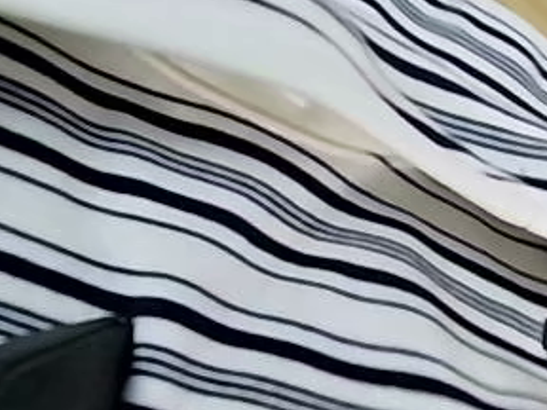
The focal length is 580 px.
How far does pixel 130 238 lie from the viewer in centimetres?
10.7

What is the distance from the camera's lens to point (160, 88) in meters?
0.112

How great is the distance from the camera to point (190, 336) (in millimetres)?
105

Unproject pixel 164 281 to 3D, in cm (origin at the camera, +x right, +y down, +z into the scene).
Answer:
(-2.0, 1.4, 10.6)

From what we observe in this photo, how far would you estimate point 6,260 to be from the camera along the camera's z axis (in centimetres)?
9.8

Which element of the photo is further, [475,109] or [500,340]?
[475,109]

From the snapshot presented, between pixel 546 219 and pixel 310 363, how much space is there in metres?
0.058

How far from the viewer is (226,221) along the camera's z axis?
11.5 centimetres

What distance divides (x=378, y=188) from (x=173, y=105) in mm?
49

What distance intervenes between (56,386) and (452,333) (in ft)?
0.287

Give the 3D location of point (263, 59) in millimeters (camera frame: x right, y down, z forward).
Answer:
(-2, -25, 105)

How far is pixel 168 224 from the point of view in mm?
110

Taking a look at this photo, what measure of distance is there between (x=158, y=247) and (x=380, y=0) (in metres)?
0.106

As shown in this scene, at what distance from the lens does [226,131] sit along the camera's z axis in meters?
0.121

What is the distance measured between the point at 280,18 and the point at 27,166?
52mm

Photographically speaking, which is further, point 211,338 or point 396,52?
point 396,52

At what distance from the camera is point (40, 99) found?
0.104 metres

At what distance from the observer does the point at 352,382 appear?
4.48 inches

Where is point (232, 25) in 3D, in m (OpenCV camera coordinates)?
(-0.007, -0.030, 0.105)

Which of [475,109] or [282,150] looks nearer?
[282,150]
